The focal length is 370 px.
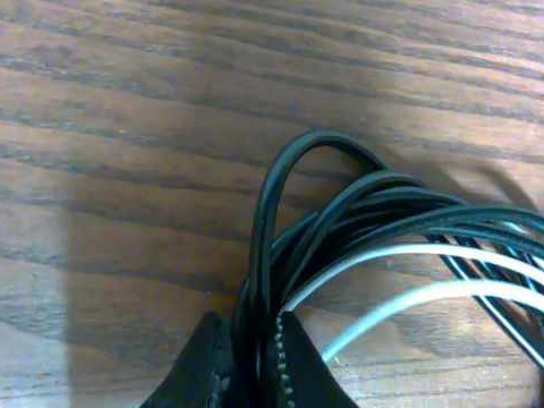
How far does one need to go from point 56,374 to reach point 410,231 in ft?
0.330

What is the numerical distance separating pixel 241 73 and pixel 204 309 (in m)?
0.064

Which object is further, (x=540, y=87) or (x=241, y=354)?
(x=540, y=87)

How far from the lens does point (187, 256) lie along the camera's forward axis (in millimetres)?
97

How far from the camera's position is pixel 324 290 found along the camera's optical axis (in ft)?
0.343

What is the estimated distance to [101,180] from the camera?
92mm

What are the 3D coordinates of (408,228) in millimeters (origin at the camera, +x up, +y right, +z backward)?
(-7, 37, -103)

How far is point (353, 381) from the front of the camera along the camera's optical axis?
0.108 meters

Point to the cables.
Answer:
[402, 204]

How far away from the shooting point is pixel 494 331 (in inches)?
4.59

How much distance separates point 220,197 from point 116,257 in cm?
3.1

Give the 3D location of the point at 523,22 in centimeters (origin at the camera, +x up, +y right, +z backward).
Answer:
(5.6, 7.7, -11.7)

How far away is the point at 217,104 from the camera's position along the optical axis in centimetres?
9.7

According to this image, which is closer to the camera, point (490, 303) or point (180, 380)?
point (180, 380)

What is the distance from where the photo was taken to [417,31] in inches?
4.30

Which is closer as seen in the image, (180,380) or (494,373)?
(180,380)

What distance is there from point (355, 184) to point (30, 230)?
0.278ft

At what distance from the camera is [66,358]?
91 millimetres
